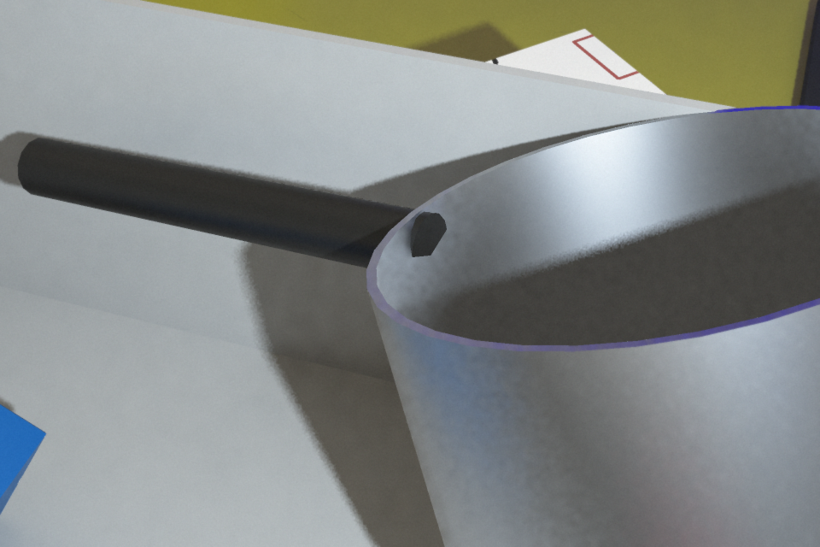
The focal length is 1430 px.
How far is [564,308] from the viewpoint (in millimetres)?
496

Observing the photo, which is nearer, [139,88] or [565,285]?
[565,285]

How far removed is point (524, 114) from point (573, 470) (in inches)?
7.18

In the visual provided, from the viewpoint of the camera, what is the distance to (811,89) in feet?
2.485

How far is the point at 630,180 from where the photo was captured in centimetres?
48.6

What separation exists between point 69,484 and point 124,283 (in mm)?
99

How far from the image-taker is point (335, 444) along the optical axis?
23.19 inches

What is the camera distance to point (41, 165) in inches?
20.66

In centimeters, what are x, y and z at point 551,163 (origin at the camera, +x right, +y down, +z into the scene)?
(4.7, -3.7, 48.0)

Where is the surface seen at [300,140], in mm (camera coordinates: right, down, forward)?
(-42, -50, 544)

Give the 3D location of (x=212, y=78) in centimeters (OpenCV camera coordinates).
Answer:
(-7.4, -7.3, 53.9)

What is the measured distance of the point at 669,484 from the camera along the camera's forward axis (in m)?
0.343

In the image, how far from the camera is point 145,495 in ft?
1.872

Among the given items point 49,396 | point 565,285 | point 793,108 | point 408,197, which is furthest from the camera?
point 49,396

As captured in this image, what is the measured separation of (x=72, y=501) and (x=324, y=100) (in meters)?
0.190

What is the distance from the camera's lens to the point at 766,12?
837 millimetres

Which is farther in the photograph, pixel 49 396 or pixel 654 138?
pixel 49 396

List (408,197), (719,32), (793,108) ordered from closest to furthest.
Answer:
1. (793,108)
2. (408,197)
3. (719,32)

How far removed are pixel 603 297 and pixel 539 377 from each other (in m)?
0.162

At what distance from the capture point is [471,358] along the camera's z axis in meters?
0.352

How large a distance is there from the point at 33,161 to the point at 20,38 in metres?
0.061

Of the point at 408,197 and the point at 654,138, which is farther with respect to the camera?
the point at 408,197

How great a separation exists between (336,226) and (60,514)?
190 mm
